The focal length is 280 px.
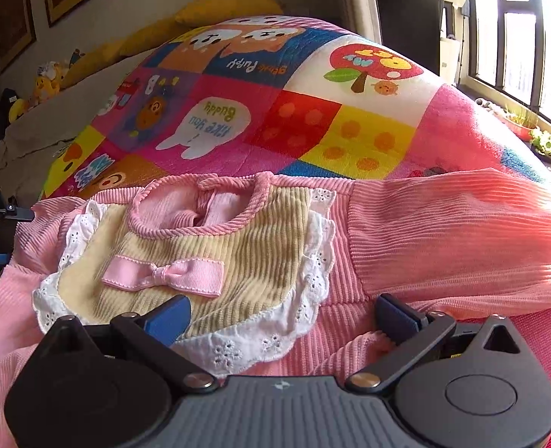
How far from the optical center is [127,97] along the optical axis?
56.4 centimetres

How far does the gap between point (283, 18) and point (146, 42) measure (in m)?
0.765

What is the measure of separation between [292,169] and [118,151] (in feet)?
1.295

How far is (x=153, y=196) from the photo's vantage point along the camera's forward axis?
0.826 ft

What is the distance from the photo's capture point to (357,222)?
192mm

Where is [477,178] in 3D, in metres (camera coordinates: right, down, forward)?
(0.145, -0.034, 0.165)

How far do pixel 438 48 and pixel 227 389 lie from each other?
113.3 centimetres

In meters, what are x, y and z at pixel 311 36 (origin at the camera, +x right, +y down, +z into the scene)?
(0.058, -0.317, 0.400)

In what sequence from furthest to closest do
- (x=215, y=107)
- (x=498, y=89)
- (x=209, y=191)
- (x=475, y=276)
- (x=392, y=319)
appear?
(x=498, y=89)
(x=215, y=107)
(x=209, y=191)
(x=475, y=276)
(x=392, y=319)

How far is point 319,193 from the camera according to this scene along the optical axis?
0.212m

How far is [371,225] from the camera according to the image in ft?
0.609

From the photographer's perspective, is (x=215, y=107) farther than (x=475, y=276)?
Yes

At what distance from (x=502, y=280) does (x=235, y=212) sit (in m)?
0.195

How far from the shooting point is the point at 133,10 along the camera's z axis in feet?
3.224

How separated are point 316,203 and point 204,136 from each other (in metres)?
0.262

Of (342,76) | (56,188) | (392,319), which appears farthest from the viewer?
(56,188)

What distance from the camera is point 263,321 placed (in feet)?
0.422

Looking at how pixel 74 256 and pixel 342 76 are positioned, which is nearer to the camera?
pixel 74 256

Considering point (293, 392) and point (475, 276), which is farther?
point (475, 276)

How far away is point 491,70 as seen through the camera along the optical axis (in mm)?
2032

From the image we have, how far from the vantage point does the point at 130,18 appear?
100.6cm

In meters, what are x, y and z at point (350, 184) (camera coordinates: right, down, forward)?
(0.060, -0.032, 0.219)

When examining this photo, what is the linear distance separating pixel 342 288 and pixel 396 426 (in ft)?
0.365
